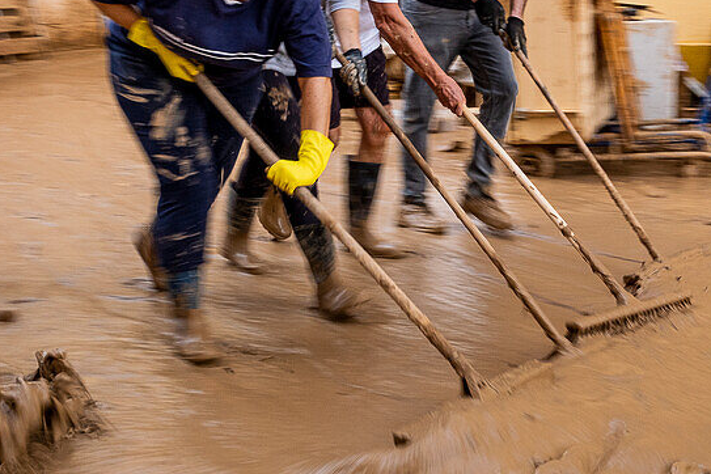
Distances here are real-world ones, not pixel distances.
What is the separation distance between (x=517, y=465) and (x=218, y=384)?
1028 mm

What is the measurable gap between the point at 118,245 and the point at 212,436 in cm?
184

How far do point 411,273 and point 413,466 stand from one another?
1857 mm

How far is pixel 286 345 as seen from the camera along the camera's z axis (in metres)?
3.37

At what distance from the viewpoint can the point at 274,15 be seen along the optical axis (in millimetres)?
3060

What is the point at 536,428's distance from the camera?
96.7 inches

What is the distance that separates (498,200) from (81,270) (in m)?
2.02

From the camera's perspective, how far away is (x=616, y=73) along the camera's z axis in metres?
6.06

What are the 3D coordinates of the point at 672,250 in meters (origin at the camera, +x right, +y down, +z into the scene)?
(1.42, 0.06, 4.54)

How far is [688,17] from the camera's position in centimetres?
901

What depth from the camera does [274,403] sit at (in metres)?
2.90

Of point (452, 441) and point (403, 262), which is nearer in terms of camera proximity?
point (452, 441)

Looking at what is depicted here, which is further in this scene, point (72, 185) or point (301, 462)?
point (72, 185)

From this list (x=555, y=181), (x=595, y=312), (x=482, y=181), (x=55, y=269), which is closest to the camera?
(x=595, y=312)

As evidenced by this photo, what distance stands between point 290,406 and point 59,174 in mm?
3055

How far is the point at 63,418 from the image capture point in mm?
2543

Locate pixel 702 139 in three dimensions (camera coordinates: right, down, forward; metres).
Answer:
(2.16, -0.61, 6.29)

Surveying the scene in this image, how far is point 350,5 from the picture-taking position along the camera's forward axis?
3675mm

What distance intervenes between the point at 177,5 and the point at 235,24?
0.17 m

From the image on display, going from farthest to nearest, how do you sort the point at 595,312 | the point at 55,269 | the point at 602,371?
1. the point at 55,269
2. the point at 595,312
3. the point at 602,371

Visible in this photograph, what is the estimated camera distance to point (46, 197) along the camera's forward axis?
5072 millimetres

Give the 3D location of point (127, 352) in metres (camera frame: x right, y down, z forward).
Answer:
(-0.67, 0.35, 3.20)

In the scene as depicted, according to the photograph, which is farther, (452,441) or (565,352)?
(565,352)
